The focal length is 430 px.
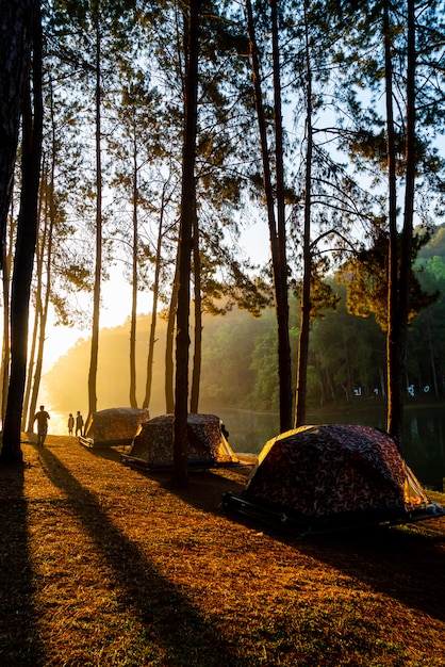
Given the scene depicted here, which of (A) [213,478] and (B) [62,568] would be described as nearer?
(B) [62,568]

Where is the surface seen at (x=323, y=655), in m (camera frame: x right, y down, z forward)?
(0.82, 2.63, 3.48)

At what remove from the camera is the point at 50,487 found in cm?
912

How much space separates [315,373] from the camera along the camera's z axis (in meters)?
67.7

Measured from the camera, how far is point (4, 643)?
10.8 ft

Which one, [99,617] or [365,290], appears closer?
[99,617]

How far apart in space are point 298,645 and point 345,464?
3862 mm

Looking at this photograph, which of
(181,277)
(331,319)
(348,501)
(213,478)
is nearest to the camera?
(348,501)

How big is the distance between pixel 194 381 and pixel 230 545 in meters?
13.8

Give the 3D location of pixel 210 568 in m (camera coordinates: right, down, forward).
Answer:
(-0.15, 2.91, 5.29)

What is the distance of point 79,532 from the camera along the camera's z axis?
621 centimetres

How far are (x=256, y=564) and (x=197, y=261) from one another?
47.9ft

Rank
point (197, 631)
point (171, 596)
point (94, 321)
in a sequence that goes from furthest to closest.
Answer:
point (94, 321) > point (171, 596) > point (197, 631)

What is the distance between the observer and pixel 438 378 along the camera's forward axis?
6431 centimetres

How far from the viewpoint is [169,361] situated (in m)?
21.1

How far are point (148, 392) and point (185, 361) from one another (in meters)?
16.1

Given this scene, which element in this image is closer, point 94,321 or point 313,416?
point 94,321

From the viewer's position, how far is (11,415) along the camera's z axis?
11703 millimetres

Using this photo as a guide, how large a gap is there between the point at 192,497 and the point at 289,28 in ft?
45.7

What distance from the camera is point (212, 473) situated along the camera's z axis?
13086 millimetres

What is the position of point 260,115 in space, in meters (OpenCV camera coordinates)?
(1.19, -6.88, 13.46)

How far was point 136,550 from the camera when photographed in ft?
18.8

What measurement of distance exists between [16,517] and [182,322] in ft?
17.7
